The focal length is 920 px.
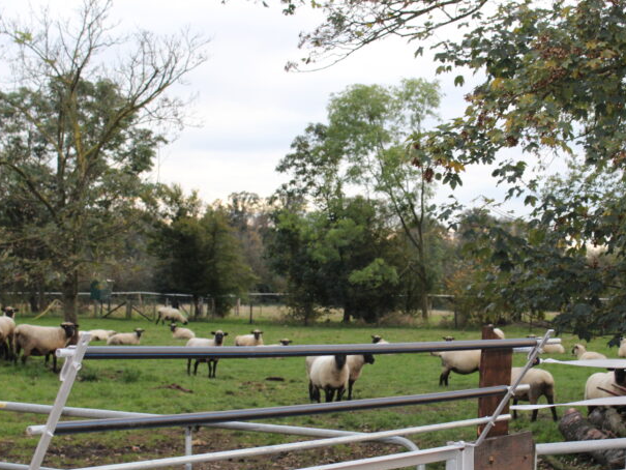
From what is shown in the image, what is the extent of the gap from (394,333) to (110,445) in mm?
26579

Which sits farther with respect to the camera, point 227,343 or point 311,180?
point 311,180

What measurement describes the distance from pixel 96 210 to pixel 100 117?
12.4 feet

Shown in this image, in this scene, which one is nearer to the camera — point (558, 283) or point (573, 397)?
point (558, 283)

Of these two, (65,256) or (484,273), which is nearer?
(484,273)

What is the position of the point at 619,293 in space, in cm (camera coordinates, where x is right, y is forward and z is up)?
(374, 1097, -71)

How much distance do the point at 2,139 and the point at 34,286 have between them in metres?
15.2

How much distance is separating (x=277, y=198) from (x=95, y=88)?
23.4 metres

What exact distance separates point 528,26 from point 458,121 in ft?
5.79

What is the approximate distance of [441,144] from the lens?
33.0ft

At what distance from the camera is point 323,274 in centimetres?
4799

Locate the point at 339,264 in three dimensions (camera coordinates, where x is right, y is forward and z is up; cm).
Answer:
(141, 4776, -154)

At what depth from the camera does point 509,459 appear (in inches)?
160

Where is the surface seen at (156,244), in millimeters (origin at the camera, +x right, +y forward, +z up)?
(-8499, 50696, -553)

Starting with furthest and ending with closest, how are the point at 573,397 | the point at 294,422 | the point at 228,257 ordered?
the point at 228,257 → the point at 573,397 → the point at 294,422

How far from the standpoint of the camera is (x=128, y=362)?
21325 millimetres

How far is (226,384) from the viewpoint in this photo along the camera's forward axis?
755 inches

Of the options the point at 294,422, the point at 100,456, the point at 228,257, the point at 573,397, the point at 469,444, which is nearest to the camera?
the point at 469,444

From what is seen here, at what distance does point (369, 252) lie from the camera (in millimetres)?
48314

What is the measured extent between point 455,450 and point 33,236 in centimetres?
2544

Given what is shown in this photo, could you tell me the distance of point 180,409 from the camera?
1515 cm

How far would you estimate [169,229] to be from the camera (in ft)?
167

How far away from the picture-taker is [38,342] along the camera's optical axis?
21.5m
